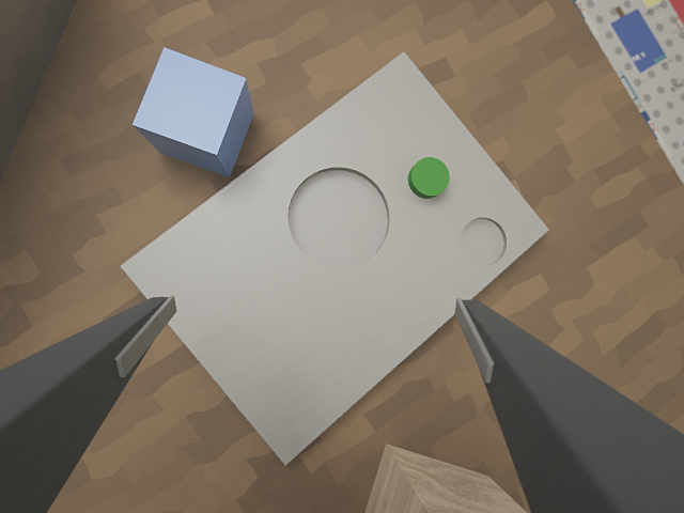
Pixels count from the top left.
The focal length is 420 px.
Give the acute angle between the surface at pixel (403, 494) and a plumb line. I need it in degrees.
0

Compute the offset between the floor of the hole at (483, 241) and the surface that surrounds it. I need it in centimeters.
0.3

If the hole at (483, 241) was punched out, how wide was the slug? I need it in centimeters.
2.5

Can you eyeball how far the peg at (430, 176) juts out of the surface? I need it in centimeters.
0.7

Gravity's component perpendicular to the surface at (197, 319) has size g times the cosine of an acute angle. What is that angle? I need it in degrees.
0

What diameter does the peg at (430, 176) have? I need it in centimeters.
1.9

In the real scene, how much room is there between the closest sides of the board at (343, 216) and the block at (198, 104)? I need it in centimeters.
0.5

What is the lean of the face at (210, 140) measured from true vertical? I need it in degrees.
90

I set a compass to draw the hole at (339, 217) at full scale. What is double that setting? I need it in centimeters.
5.0

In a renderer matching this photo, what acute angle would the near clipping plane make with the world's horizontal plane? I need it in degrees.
8

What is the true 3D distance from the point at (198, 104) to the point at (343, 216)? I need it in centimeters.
8.2

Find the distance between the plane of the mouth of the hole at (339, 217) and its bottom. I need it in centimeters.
0.5

